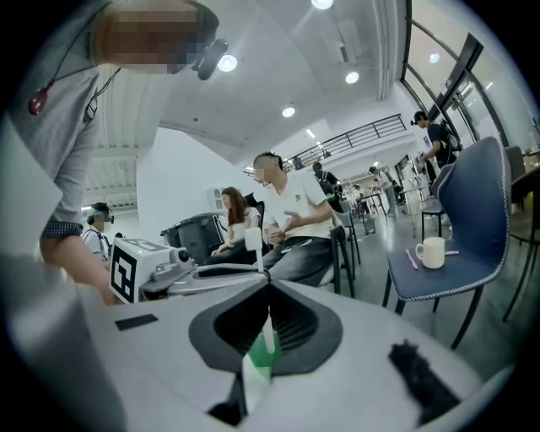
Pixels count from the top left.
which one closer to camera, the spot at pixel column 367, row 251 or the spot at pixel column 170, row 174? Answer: The spot at pixel column 367, row 251.
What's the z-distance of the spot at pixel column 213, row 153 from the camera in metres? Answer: 3.33 metres.
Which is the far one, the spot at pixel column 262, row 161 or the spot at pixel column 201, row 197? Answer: The spot at pixel column 201, row 197.
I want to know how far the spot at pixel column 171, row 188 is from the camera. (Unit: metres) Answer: 2.25 metres.
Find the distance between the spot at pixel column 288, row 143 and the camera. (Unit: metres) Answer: 6.43 metres.
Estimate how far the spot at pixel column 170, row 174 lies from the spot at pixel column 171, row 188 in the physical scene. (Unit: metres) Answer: 0.35 metres.
